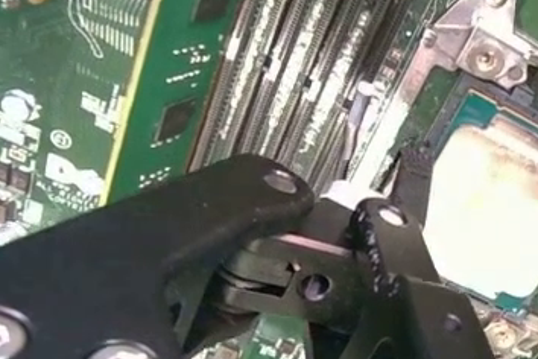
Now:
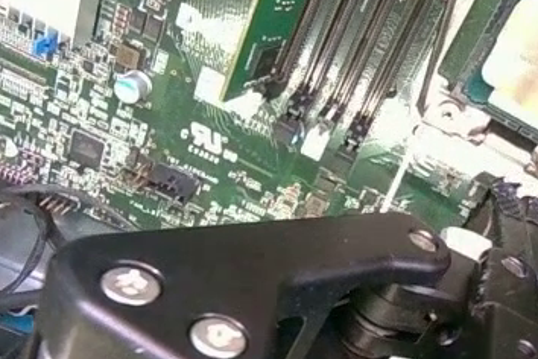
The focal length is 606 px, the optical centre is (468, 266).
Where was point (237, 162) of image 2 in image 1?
hidden
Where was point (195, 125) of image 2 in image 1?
hidden
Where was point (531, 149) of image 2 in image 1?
hidden
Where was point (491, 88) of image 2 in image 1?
hidden
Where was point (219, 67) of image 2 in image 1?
hidden
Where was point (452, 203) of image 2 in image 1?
hidden
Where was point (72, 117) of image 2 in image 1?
out of view
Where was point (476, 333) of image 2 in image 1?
on the gripper
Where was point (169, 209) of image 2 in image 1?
hidden
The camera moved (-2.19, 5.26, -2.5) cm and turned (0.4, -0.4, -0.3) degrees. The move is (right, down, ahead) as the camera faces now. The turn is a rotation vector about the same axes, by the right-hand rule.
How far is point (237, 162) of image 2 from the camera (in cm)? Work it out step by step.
Match in image 1: hidden, so can't triangulate
Depth: about 21.6 cm
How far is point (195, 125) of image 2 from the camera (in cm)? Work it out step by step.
Match in image 1: hidden, so can't triangulate
Depth: about 20.9 cm
